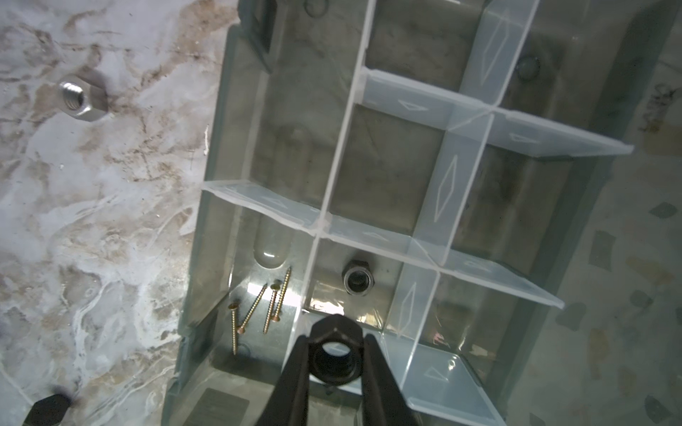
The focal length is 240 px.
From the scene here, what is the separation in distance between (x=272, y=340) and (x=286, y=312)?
0.025 meters

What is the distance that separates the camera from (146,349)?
0.643ft

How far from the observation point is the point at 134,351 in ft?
0.646

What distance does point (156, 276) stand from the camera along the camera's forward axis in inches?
7.33

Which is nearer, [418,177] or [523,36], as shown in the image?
[523,36]

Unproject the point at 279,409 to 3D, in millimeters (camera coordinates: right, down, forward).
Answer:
(-15, 47, 61)

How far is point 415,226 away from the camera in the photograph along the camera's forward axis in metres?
0.172

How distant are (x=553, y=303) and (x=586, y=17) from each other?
0.547ft

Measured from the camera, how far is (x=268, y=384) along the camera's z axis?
0.197 m

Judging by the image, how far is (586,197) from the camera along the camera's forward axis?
125 mm

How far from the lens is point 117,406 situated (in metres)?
0.205

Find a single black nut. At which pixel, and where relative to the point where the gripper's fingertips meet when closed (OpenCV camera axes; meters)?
[357, 282], offset (0.016, -0.003, 0.077)

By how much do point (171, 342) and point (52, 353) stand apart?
103 millimetres

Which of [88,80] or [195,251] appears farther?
[88,80]

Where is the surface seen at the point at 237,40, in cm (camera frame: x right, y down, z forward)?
(-4.8, -7.8, 11.6)

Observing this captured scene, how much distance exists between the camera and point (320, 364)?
8.9cm

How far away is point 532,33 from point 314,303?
0.225 metres

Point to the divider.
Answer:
(333, 172)

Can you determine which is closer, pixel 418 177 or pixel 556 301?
pixel 556 301
